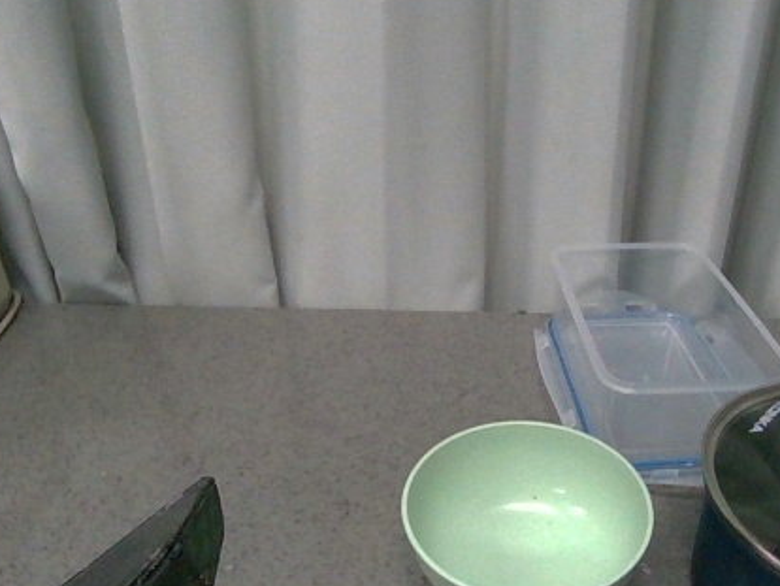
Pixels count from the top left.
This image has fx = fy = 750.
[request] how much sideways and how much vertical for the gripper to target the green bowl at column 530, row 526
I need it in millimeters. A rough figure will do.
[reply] Right: 36 mm, down: 261 mm
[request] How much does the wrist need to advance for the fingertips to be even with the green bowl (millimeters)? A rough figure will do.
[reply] 257 mm
